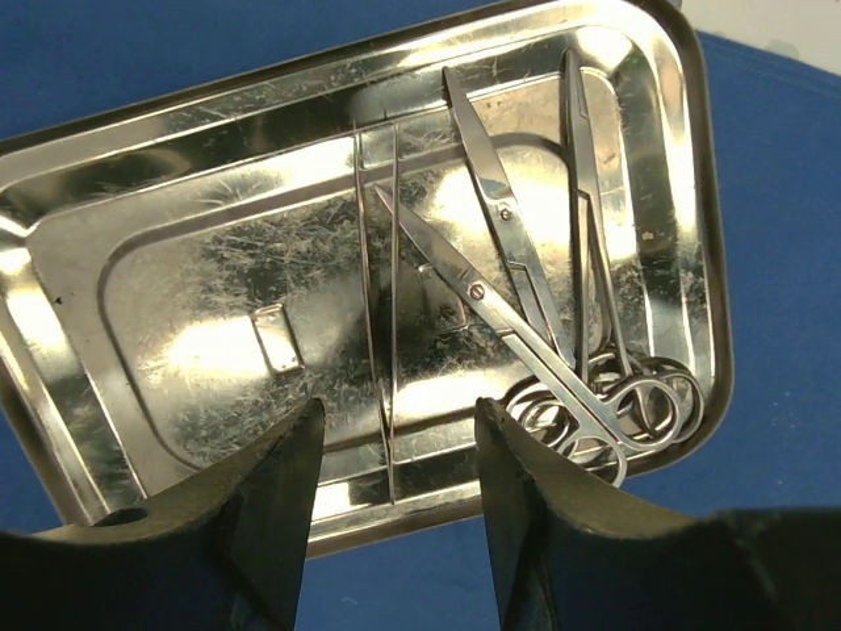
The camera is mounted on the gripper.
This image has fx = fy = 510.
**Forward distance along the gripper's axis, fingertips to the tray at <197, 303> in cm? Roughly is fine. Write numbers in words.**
Four centimetres.

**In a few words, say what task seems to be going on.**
Picking up or sorting surgical instruments

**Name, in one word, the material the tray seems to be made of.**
Metal

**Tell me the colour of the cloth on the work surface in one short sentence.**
The cloth is blue.

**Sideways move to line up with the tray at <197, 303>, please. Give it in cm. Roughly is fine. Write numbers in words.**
Left by seven centimetres.

